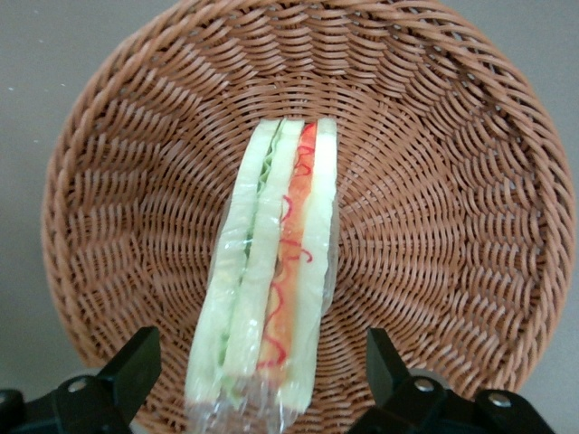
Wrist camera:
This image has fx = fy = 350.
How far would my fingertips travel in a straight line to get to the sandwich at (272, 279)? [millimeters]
33 millimeters
